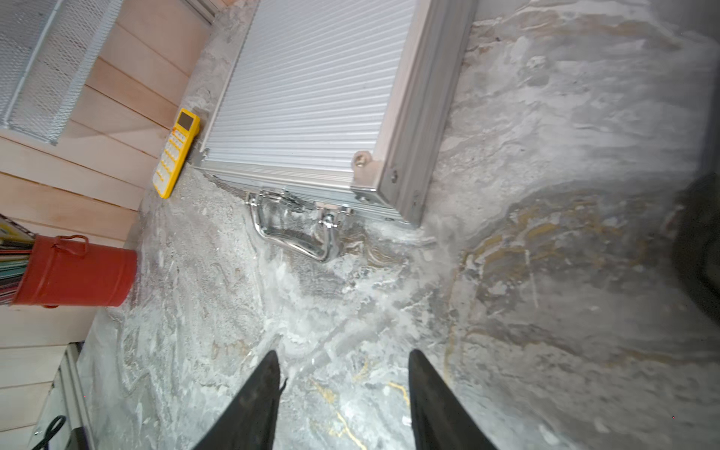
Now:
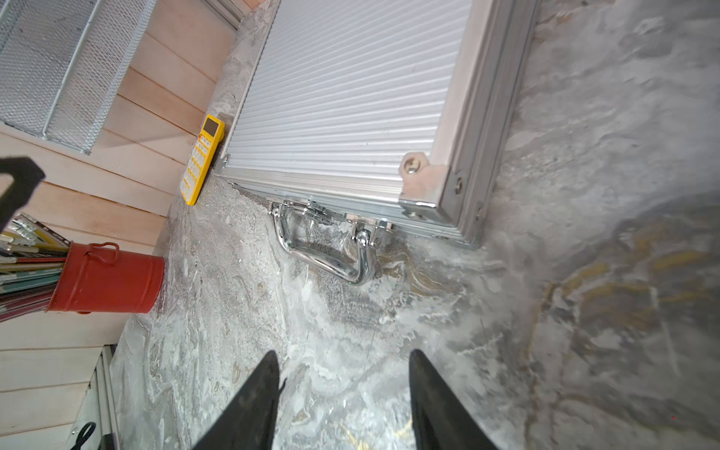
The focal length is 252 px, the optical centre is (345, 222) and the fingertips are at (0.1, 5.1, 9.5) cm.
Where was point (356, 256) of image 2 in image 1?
[324, 238]
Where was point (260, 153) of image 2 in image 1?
[238, 148]
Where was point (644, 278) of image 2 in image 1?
[522, 243]
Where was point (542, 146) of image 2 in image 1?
[465, 149]
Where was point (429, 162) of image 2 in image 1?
[372, 158]
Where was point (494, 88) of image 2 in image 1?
[425, 103]
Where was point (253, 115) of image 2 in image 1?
[231, 113]
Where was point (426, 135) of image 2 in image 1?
[373, 138]
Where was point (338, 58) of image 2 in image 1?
[307, 70]
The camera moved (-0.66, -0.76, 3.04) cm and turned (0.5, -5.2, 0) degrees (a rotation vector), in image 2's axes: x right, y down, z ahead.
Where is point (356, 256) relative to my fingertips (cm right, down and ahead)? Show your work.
Same point in image 1: (324, 238)
Lens distortion: small, but non-square pixels can throw off triangulation
Estimated depth ~ 18.3 cm
Right of the camera ~ 0.8 cm
Down from the camera ~ 2.3 cm
Offset = (right, down, depth) - fingertips = (0.8, 2.3, 18.3) - (0.1, 5.1, 9.5) = (0.7, -2.8, 8.8) cm
Between the fingers? no
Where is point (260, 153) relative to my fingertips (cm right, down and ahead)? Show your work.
Same point in image 1: (238, 148)
Lens distortion: small
Without the rotation = (238, 148) rotated by (-0.5, 5.2, 0) degrees = (264, 153)
Disparity in x = 264 - 260 = 4 px, too small to triangulate
Estimated depth ~ 18.3 cm
Right of the camera ~ -6.2 cm
Down from the camera ~ -4.6 cm
Offset = (right, down, depth) - fingertips = (-6.2, -4.6, 18.3) - (0.1, 5.1, 9.5) = (-6.3, -9.7, 8.8) cm
Between the fingers? no
